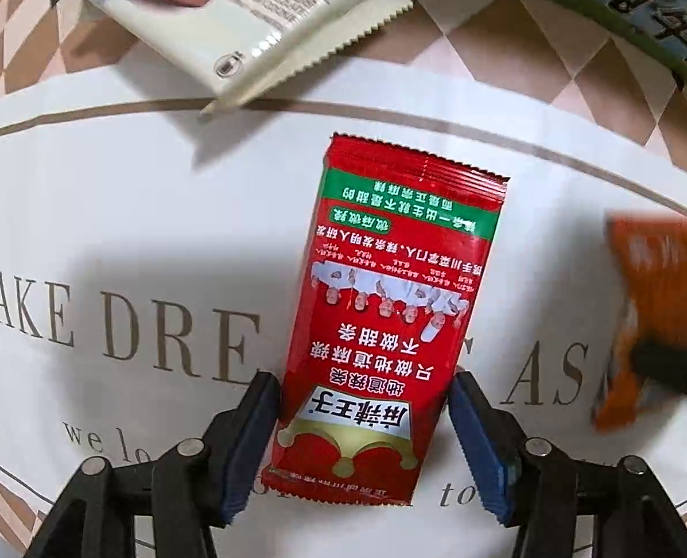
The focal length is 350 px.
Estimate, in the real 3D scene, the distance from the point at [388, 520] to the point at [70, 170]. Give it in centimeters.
Roughly 22.3 centimeters
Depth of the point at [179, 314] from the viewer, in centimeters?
Roughly 13.0 centimeters
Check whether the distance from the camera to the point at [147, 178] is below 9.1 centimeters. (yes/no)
No
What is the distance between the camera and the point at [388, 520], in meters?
Roughly 0.141 meters
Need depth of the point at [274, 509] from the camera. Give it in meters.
Roughly 0.139 meters
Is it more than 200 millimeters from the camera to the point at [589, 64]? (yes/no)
No
